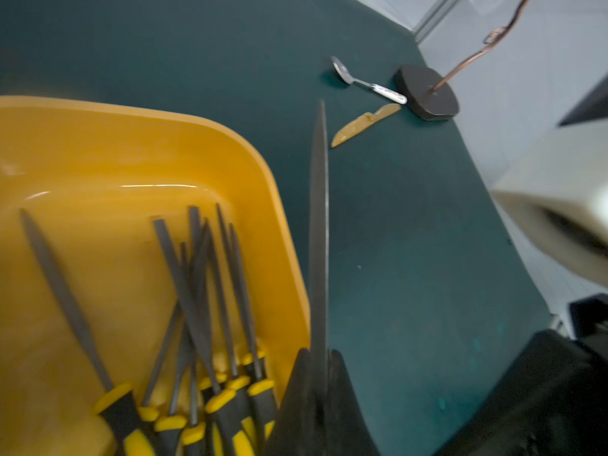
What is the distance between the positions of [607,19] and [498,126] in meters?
0.211

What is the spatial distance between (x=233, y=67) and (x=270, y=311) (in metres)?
0.253

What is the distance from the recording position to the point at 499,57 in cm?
52.5

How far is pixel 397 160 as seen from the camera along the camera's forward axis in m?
0.398

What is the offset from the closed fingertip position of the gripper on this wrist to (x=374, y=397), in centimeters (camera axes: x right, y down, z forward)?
(5.9, 9.9, 14.0)

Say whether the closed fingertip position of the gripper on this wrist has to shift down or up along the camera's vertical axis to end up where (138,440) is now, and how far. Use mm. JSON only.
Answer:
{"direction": "down", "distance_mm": 56}

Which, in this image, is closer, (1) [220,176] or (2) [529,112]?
(1) [220,176]

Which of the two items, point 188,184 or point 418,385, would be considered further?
point 418,385

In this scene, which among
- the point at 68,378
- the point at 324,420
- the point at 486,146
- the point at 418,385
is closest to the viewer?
the point at 324,420

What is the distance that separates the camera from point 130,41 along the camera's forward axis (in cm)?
23.9

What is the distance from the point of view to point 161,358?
0.169 meters

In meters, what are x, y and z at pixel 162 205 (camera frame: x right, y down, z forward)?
(-0.106, -0.017, 0.201)

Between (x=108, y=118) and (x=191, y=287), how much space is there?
0.358ft

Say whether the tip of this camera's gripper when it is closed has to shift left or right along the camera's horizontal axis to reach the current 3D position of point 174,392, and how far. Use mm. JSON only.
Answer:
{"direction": "left", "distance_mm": 86}

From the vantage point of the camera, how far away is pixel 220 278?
203 millimetres

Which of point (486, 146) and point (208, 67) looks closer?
point (208, 67)

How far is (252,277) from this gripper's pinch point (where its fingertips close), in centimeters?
12.3

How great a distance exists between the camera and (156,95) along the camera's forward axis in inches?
9.20

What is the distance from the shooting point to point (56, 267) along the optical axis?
0.525ft

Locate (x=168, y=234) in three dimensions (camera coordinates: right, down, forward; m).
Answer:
(-0.099, 0.004, 0.196)

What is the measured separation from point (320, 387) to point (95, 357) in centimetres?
15.1

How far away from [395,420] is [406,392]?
2.7cm

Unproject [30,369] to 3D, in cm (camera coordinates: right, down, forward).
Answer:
(-14.1, 6.9, 14.4)

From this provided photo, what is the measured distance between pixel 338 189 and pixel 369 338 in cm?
15.9

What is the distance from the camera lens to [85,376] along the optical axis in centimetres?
15.2

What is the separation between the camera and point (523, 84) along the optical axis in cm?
50.2

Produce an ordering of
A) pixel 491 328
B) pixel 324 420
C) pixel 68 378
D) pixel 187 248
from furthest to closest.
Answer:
1. pixel 491 328
2. pixel 187 248
3. pixel 68 378
4. pixel 324 420
